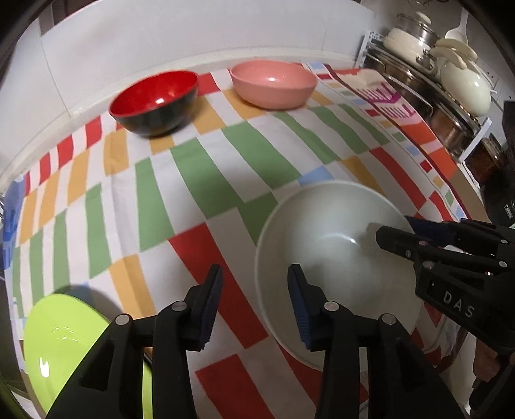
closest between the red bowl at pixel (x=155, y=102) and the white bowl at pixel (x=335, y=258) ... the white bowl
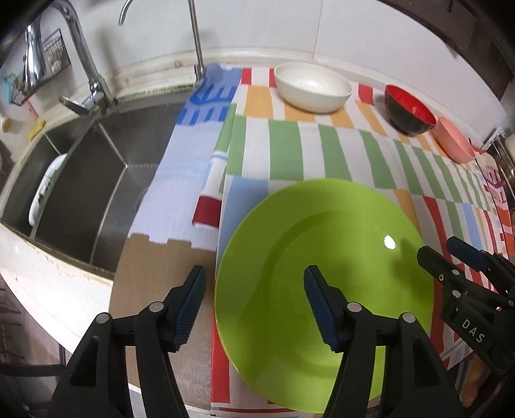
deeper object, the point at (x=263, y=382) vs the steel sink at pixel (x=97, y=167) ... the steel sink at pixel (x=97, y=167)
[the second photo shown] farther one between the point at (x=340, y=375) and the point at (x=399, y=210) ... the point at (x=399, y=210)
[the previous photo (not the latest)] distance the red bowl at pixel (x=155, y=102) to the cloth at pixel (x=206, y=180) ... 163 mm
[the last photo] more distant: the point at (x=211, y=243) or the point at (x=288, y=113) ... the point at (x=288, y=113)
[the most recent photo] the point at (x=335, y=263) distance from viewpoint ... 168 mm
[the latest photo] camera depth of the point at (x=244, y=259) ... 153 mm
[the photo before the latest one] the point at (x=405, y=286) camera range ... 121 mm
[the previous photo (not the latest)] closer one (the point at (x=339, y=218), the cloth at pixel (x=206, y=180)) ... the point at (x=339, y=218)
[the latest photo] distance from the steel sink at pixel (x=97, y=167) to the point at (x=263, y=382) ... 545 mm
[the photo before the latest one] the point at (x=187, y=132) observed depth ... 227 mm
